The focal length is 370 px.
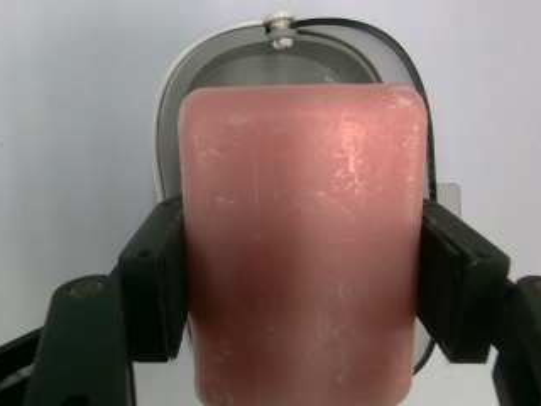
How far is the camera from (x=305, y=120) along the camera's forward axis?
0.072 meters

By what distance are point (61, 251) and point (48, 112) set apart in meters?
0.061

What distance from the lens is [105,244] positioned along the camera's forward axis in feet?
0.538

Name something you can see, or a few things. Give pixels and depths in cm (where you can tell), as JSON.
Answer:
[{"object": "white oval dish", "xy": [293, 56]}, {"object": "pink block", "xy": [301, 246], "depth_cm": 7.7}]

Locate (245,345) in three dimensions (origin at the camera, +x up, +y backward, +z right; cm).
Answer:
(-3.2, -8.1, -0.5)

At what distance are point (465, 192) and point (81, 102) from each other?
0.596ft

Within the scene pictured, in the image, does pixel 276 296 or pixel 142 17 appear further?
pixel 142 17

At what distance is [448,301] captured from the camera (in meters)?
0.076

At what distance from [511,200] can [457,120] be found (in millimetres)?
50

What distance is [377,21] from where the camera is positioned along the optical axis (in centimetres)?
16.4

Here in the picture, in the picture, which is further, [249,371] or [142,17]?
[142,17]

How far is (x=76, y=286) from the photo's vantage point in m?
0.069

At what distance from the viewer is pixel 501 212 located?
0.600 ft

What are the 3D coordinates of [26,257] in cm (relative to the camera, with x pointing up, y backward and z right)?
(-2.5, -16.1, -10.9)

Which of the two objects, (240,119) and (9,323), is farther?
(9,323)

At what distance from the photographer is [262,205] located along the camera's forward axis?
0.248 ft

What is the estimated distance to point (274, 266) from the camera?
78 millimetres

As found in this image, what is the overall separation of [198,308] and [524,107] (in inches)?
7.15
